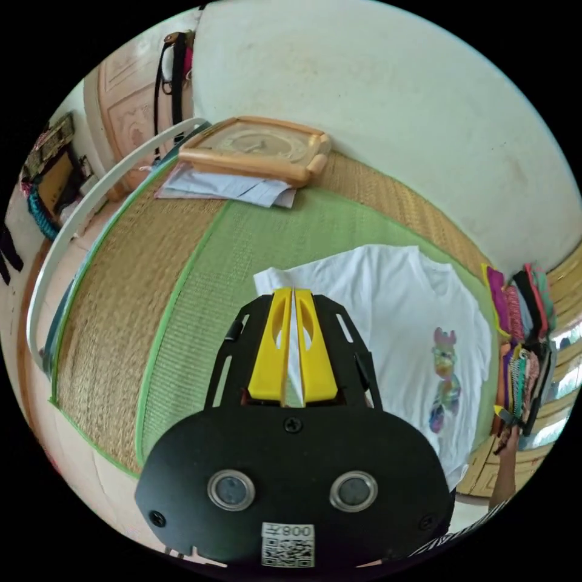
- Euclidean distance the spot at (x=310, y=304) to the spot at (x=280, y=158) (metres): 0.419
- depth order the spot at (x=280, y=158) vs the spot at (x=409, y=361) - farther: spot at (x=280, y=158)
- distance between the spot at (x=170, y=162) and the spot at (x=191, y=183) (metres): 0.172
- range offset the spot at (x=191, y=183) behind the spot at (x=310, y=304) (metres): 0.177
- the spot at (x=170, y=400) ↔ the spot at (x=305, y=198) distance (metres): 0.445
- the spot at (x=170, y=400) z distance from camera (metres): 0.172
